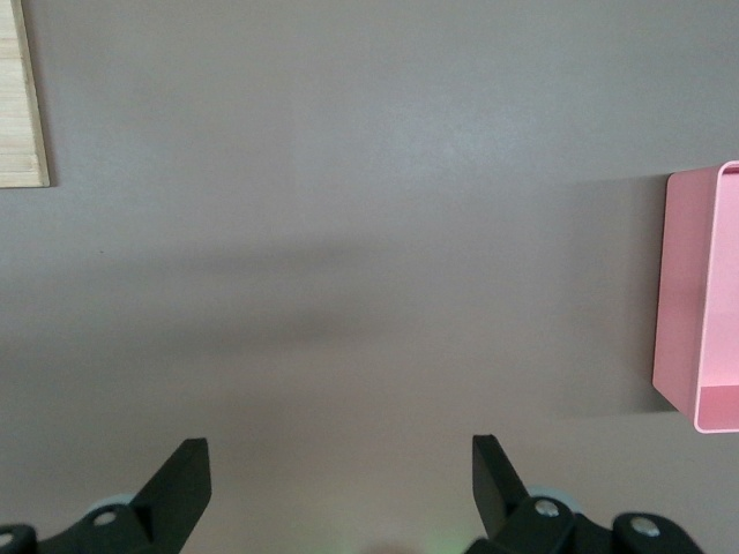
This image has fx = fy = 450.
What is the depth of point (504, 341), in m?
0.62
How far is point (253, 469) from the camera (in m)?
0.67
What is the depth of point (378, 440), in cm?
65.2
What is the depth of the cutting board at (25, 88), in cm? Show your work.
Actual size ≈ 19.4 cm
Edges: (25, 27), (25, 187)
Size in pixels = 187 - 27 = 160 px
Distance = focal length · actual size / size in pixels = 450 · 19.4 / 160 = 54.6 cm
